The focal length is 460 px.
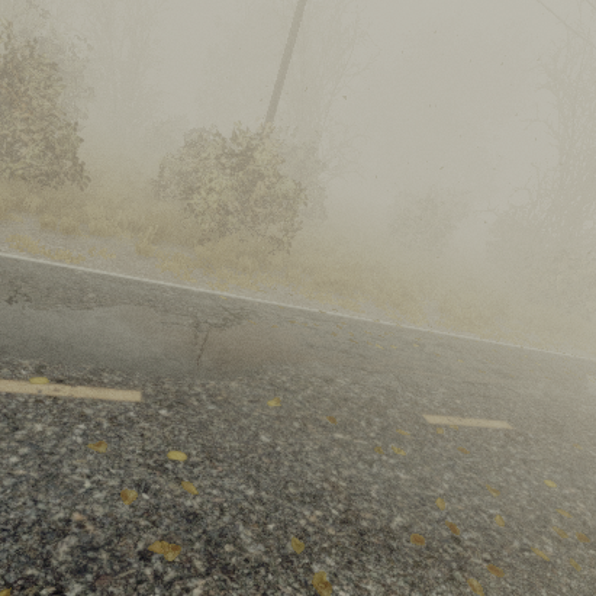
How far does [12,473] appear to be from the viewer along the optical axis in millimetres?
3077

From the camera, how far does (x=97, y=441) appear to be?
11.9 ft

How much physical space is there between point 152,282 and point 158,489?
476cm

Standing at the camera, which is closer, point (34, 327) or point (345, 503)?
point (345, 503)

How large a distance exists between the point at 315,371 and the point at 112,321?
8.69 ft

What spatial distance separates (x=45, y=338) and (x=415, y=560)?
4.07 m

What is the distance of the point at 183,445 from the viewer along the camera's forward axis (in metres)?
3.90

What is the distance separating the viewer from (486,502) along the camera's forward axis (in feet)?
15.1

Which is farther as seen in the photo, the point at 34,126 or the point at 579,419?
the point at 34,126

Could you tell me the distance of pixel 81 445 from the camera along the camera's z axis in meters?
3.52

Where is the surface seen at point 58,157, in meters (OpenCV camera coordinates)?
(-5.46, -3.19, 10.43)

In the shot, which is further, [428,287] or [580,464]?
[428,287]

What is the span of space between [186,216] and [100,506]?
9.77 metres

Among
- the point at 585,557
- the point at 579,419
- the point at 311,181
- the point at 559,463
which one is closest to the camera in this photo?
the point at 585,557

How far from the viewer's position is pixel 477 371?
328 inches

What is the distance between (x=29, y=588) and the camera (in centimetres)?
246

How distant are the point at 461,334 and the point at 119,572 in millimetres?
10042

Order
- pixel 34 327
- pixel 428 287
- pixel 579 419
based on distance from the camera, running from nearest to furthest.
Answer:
pixel 34 327, pixel 579 419, pixel 428 287

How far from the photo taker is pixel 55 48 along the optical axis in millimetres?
15519

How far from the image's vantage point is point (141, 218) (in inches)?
444

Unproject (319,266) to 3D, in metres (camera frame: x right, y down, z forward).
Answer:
(0.61, -0.91, 13.53)

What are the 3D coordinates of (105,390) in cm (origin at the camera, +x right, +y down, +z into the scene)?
(-180, 87, 424)
